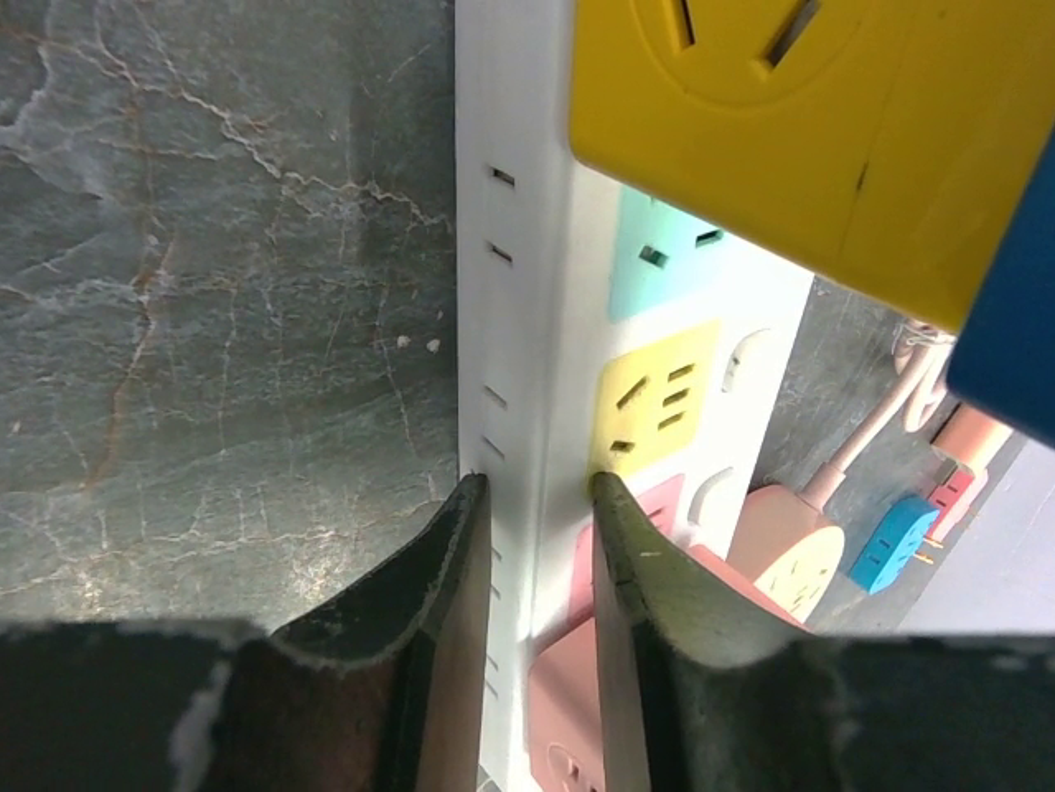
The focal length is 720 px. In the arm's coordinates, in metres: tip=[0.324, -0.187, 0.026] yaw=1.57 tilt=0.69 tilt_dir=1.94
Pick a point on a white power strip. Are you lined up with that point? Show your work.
White power strip: at (539, 205)
Going straight down, the gripper lands at: (539, 487)
Gap right in the picture ≈ -0.003 m
Gap up in the picture ≈ 0.064 m
Picture right, in the arm's axes = (cos(yaw), sin(yaw)) = (cos(1.57), sin(1.57)) = (0.001, 1.000)
Picture up, in the arm's axes = (-sin(yaw), cos(yaw)) = (-1.000, 0.001)
Move = gap right · picture right + gap up · picture up = -0.003 · (0.001, 1.000) + 0.064 · (-1.000, 0.001) = (-0.064, -0.003) m
New position = tip + move = (0.324, -0.187) + (-0.064, -0.003) = (0.260, -0.190) m
Distance to move = √((-0.064)² + (-0.003)²) = 0.064 m
Lined up (within 0.02 m)? 0.064 ≥ 0.02, so no
